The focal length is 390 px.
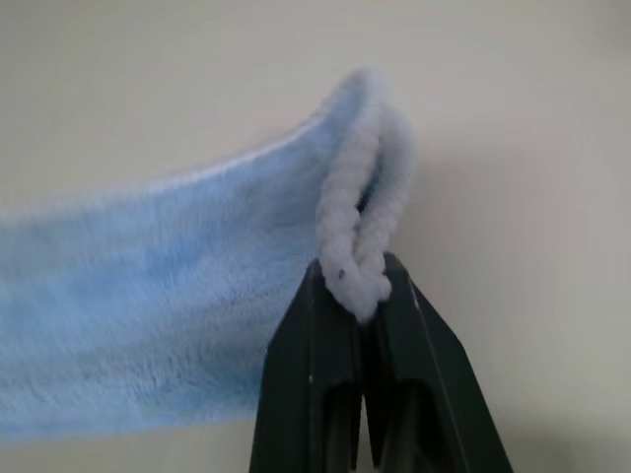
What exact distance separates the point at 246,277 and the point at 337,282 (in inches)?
2.01

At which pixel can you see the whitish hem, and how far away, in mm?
(361,236), 76 mm

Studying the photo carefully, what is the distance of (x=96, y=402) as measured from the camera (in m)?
0.110

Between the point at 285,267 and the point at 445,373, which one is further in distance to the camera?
the point at 285,267

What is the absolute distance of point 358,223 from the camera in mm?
78

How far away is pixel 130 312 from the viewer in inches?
4.81

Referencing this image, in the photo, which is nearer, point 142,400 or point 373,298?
point 373,298

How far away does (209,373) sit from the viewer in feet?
0.337

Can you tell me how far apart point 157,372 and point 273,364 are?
6.2cm

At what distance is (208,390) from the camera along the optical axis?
101mm

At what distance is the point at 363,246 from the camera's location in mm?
75

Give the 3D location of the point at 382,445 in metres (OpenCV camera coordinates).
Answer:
(0.012, 0.035, 0.065)

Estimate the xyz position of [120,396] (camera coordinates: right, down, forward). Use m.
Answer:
(-0.053, 0.045, 0.108)

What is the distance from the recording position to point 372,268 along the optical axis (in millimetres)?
71

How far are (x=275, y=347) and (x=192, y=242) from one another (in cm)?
7.2

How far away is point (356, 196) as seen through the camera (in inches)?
3.15

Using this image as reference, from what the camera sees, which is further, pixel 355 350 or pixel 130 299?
pixel 130 299
